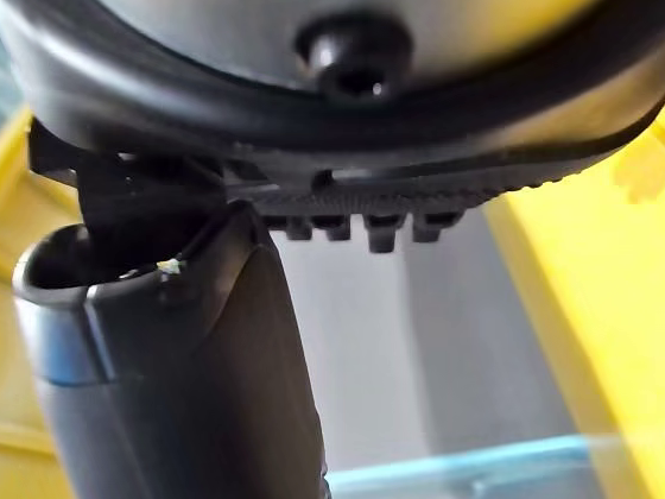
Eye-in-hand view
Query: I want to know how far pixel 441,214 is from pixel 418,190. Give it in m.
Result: Approximately 0.017 metres.
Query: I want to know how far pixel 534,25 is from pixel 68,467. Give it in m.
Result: Approximately 0.109 metres.
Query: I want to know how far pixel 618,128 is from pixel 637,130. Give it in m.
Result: Approximately 0.006 metres.
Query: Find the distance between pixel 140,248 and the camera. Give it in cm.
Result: Approximately 6.9 centimetres.
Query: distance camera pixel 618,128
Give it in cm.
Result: Approximately 6.8 centimetres.
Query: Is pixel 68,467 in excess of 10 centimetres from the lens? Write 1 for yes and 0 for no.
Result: 0
